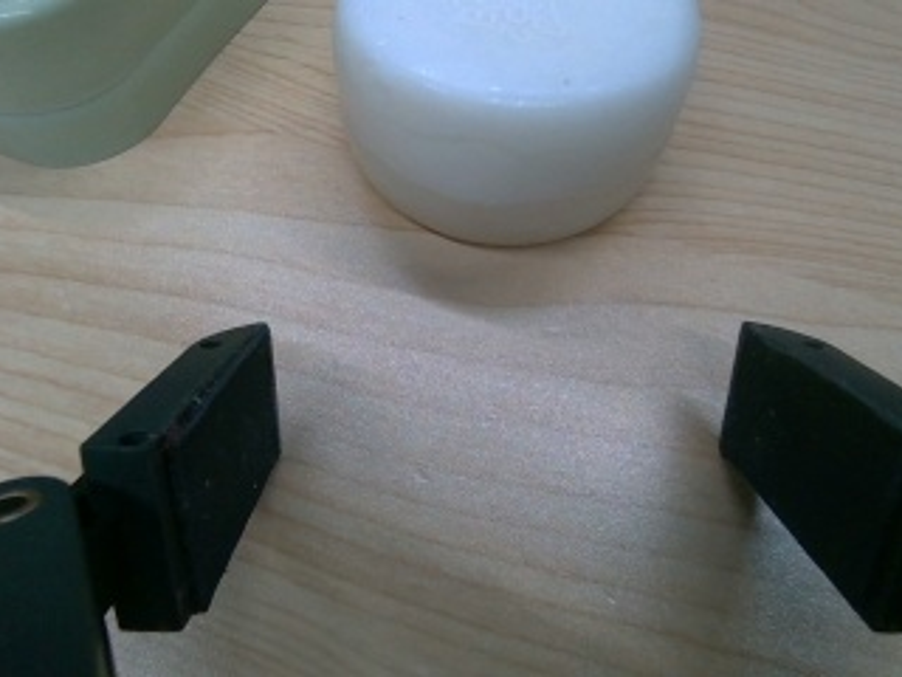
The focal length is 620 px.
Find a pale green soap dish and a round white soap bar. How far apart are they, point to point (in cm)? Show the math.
Pale green soap dish: at (46, 77), depth ≈ 11.6 cm
Round white soap bar: at (511, 94), depth ≈ 9.1 cm
Difference in the image plane ≈ 8.7 cm
Depth difference = 11.6 - 9.1 = 2.5 cm
Distance = sqrt(difference in the image plane^2 + depth difference^2) = sqrt(8.7^2 + 2.5^2) = 9.1 cm
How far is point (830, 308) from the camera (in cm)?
11.7
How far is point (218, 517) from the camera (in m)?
0.071
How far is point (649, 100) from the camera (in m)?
0.096
